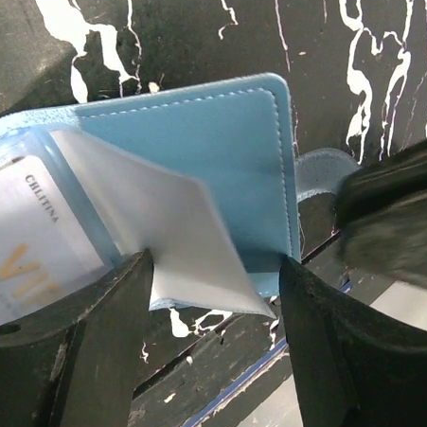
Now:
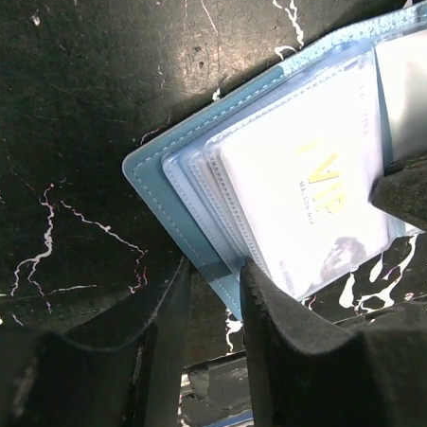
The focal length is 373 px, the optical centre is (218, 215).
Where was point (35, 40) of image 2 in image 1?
out of view
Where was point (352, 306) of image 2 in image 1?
[191, 332]
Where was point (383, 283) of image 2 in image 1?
hidden
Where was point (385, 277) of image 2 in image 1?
hidden
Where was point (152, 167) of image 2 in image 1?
out of view
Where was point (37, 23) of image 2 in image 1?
out of view
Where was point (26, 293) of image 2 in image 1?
out of view
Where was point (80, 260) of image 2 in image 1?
out of view
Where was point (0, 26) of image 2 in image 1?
out of view
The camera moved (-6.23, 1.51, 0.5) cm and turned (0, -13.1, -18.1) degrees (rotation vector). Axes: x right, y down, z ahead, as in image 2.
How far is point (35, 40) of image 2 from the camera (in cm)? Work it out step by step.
Match in image 1: out of view, so can't triangulate
Depth ≈ 9.3 cm
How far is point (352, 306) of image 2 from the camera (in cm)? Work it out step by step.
Match in image 1: (191, 332)
Lens distortion: small
With the camera's turn undone = (191, 332) rotated by (0, 13.1, 18.1) degrees = (240, 331)
Parallax in x = 240 - 352 = -112 px
Pixels from centre = 240 - 218 = 22 px
Depth = (focal length · move right - pixels from centre · move ahead) / parallax = (373 · (-6.23) - 22 · 0.5) / (-112) = (-2323.79 - 11) / (-112) = -2334.79 / (-112) = 20.8 cm
